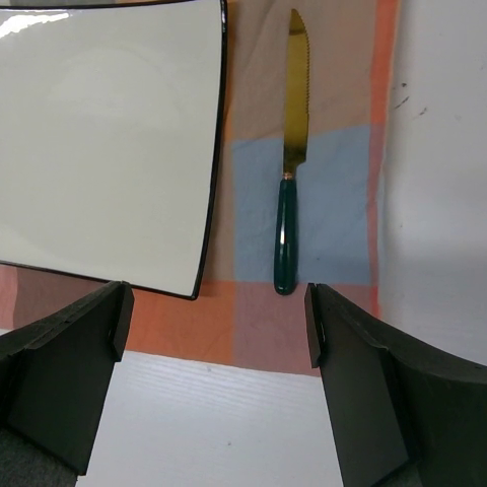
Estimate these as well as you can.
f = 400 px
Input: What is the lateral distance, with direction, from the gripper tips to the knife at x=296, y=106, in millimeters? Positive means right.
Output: 48
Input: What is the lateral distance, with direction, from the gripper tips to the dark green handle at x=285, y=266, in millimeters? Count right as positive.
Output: 42
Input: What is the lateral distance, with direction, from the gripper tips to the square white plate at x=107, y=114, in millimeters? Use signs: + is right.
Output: -94
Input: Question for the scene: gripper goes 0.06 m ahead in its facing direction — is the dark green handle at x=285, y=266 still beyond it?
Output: yes
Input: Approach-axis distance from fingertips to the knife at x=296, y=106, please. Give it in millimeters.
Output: 160
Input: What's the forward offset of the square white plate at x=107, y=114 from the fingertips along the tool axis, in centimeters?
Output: 19.5
